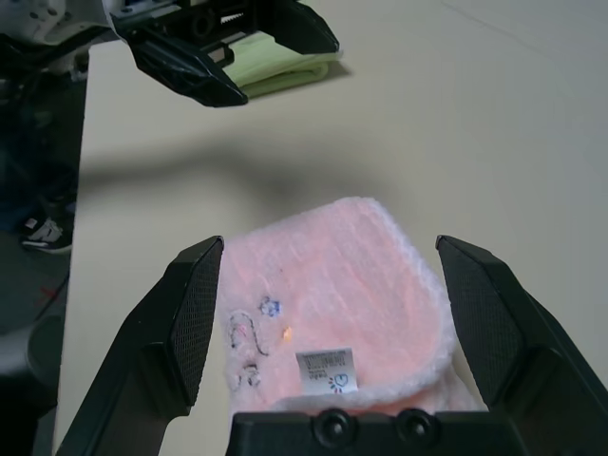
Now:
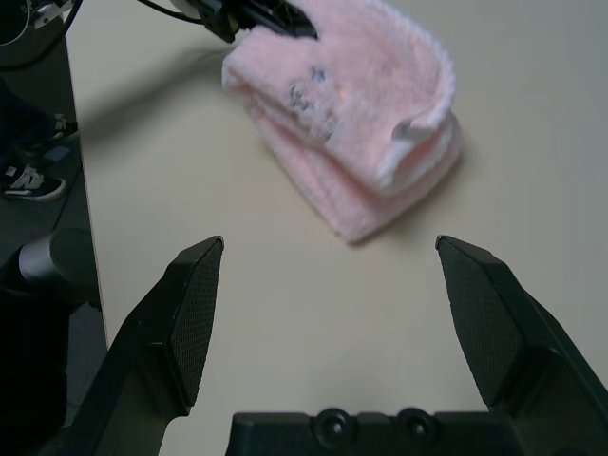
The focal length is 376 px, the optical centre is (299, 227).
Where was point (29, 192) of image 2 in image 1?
[46, 244]
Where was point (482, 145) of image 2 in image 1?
[527, 277]
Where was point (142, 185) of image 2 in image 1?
[130, 290]
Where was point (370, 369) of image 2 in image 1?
out of view
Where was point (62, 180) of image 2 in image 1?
hidden
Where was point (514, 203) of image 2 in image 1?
hidden
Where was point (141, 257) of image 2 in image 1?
hidden
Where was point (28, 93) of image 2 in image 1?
[60, 147]
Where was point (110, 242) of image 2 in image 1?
[82, 361]
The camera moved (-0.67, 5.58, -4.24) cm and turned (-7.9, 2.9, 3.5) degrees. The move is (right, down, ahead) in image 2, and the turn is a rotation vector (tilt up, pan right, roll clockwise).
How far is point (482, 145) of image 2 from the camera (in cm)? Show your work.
Match in image 1: (527, 277)
Lens distortion: small
Corrected for the turn = (527, 277) rotated by (7.9, -2.9, -3.5) degrees = (501, 211)
Parallax in y = 211 - 145 = 66 px
Pixels from centre = 211 - 227 = -16 px
Depth = (focal length * move down - pixels from centre * move ahead) / parallax = (376 * 5.58 - (-16) * (-4.24)) / 66 = (2098.08 - 67.84) / 66 = 2030.24 / 66 = 30.8 cm
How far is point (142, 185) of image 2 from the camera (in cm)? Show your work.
Match in image 1: (130, 290)
Lens distortion: small
Corrected for the turn = (130, 290) rotated by (7.9, -2.9, -3.5) degrees = (112, 249)
Parallax in y = 249 - 185 = 64 px
Pixels from centre = 249 - 227 = 22 px
Depth = (focal length * move down - pixels from centre * move ahead) / parallax = (376 * 5.58 - 22 * (-4.24)) / 64 = (2098.08 - (-93.28)) / 64 = 2191.36 / 64 = 34.2 cm
